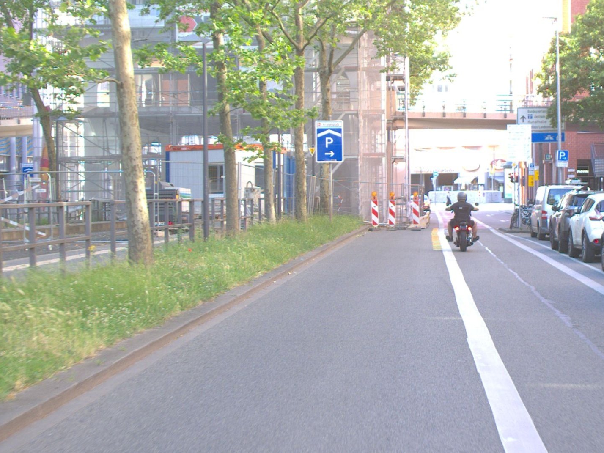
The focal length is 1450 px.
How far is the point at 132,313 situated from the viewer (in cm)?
1485

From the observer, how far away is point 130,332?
1386 centimetres

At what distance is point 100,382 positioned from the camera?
36.1ft

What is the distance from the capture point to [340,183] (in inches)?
2446

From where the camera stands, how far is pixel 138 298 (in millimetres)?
15947

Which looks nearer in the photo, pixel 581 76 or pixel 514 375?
pixel 514 375

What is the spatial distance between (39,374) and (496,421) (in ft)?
11.0

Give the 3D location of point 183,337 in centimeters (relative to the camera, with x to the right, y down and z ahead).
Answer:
(-119, 110, 1458)

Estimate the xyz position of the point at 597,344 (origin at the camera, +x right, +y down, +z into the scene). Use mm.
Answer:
(3012, 1190, 14736)

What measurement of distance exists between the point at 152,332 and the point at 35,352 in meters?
2.62

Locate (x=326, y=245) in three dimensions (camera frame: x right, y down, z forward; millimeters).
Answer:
(598, 470, 35589)

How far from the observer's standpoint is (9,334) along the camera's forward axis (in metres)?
12.2

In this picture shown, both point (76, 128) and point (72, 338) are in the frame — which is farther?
point (76, 128)

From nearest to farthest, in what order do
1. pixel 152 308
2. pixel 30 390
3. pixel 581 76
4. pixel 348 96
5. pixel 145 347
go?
1. pixel 30 390
2. pixel 145 347
3. pixel 152 308
4. pixel 581 76
5. pixel 348 96

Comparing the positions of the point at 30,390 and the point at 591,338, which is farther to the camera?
the point at 591,338

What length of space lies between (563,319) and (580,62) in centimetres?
4245

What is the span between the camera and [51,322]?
12.6 meters

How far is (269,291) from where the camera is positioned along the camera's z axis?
70.2 feet

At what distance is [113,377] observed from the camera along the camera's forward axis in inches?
450

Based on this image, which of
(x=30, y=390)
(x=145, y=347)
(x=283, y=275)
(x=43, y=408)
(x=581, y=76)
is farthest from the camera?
(x=581, y=76)

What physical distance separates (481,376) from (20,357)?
12.3ft

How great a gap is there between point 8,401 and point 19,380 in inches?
26.0

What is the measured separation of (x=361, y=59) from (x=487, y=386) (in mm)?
61292
